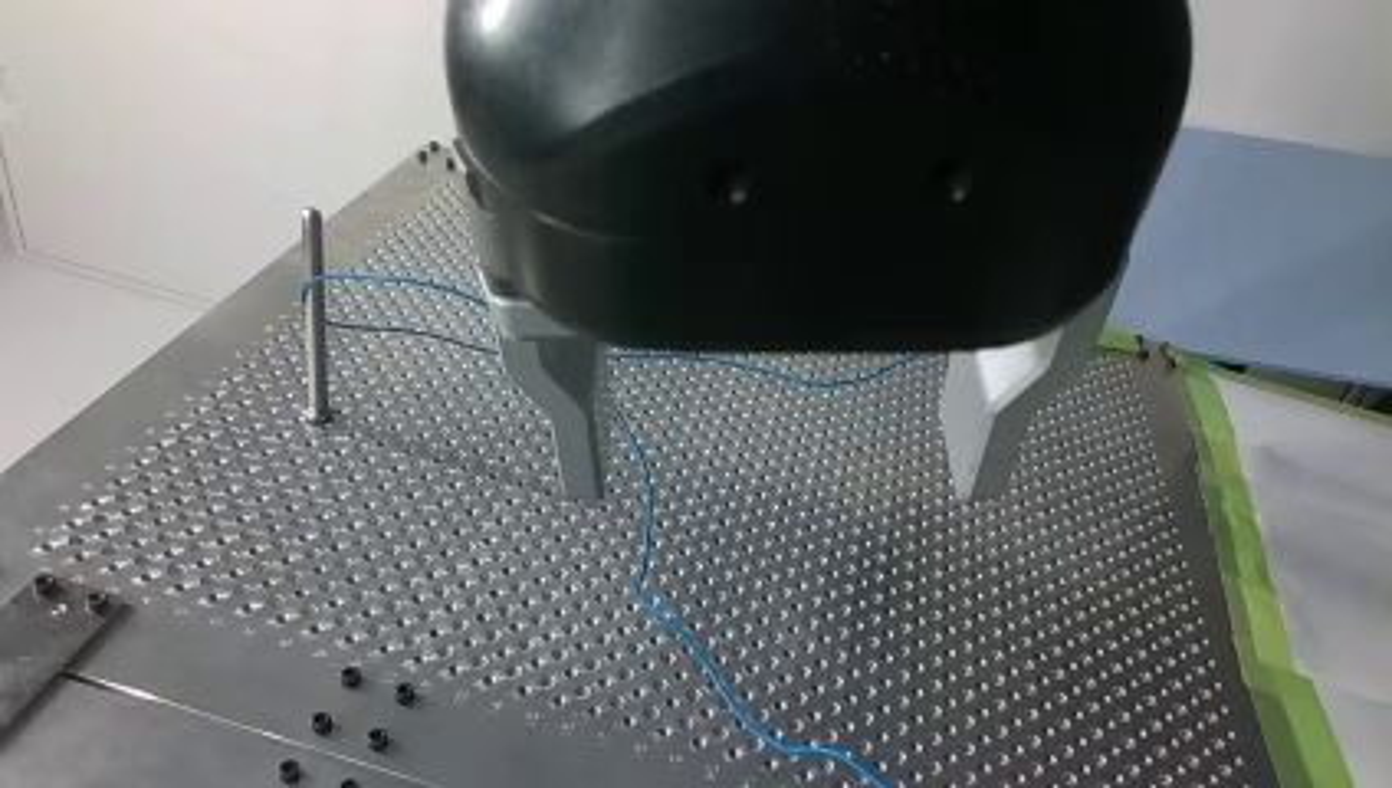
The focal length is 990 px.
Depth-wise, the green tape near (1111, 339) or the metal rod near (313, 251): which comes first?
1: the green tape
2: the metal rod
2
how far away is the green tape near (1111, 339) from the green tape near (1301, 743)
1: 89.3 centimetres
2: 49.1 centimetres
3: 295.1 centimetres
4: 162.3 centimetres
2
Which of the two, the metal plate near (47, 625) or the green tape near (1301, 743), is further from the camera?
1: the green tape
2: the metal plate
1
